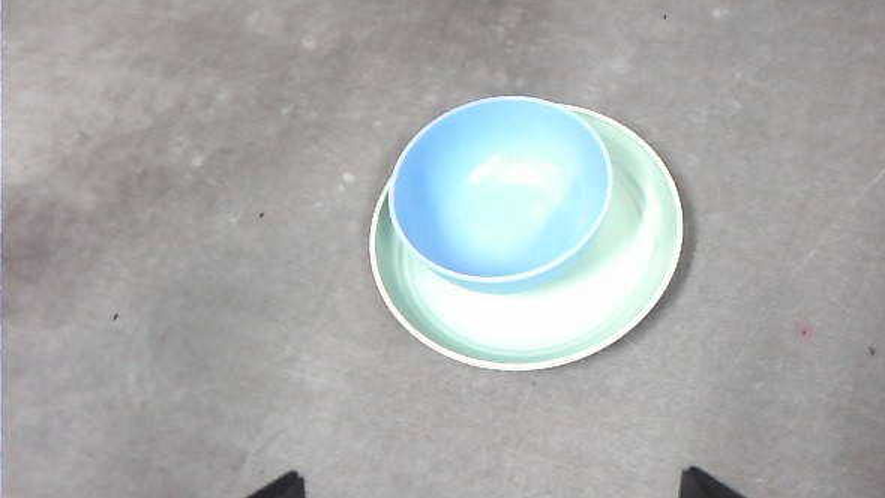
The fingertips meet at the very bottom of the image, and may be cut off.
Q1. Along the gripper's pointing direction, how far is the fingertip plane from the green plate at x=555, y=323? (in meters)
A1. about 0.291 m

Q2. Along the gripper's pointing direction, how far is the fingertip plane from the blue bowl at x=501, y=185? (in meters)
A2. about 0.377 m

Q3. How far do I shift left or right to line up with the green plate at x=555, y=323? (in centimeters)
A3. 4.0 cm to the right

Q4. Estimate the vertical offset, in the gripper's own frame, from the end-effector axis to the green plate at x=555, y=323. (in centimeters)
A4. 7.7 cm down

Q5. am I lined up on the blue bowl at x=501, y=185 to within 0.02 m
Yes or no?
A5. yes

